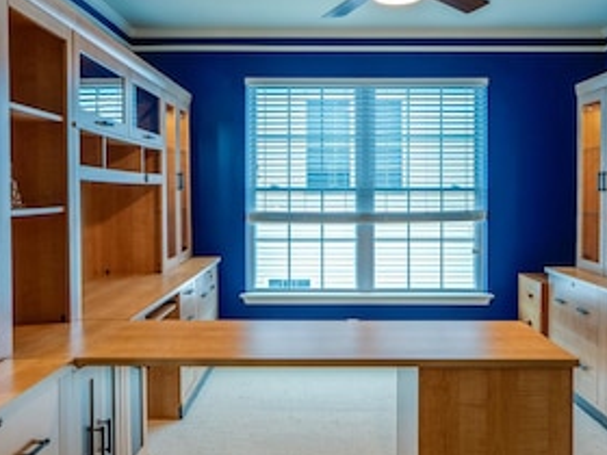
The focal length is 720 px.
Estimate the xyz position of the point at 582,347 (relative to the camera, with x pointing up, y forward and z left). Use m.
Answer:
(-0.74, 4.48, -1.70)

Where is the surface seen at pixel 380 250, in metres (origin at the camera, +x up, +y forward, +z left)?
(-0.18, 5.74, -0.60)

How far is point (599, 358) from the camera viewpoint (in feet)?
13.8

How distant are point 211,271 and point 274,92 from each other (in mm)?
1505

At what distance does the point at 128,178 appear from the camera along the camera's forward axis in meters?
3.73

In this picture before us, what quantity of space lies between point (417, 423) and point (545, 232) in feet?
12.5

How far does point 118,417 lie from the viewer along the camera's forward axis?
2.80 metres

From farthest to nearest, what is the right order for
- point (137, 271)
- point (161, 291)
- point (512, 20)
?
point (512, 20)
point (137, 271)
point (161, 291)

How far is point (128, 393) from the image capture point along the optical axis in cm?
299

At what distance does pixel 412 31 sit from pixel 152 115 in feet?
7.33

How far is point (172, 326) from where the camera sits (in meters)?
2.78

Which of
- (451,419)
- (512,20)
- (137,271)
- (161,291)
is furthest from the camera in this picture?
(512,20)

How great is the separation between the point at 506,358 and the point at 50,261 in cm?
177

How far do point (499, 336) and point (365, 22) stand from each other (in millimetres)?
3288

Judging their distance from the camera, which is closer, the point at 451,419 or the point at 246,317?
the point at 451,419

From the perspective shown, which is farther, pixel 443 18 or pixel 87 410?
pixel 443 18

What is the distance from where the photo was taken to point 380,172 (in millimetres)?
5698

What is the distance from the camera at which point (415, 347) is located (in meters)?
2.38

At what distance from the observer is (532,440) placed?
2246 mm

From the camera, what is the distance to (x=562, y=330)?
15.8 feet

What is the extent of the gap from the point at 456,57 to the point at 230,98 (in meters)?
1.78

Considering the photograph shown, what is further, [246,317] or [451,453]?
[246,317]

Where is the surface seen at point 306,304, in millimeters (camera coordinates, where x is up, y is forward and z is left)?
(-610, 5665, -17)
